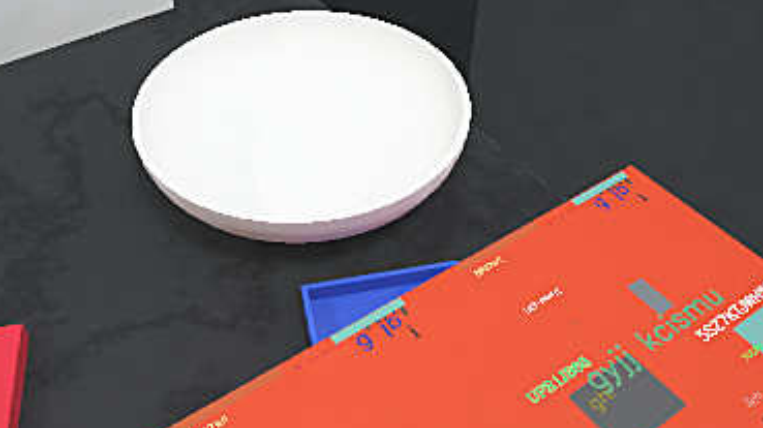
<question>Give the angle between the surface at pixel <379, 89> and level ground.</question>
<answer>36°.</answer>
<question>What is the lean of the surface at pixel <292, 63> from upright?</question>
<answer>46°.</answer>
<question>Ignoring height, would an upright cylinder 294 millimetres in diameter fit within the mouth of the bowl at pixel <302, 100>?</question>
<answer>No.</answer>
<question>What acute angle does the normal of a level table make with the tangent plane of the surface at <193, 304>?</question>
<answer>90°.</answer>
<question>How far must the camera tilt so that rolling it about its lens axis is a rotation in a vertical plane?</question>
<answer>46°.</answer>
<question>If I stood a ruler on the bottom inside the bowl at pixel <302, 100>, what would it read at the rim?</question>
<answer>38 millimetres.</answer>
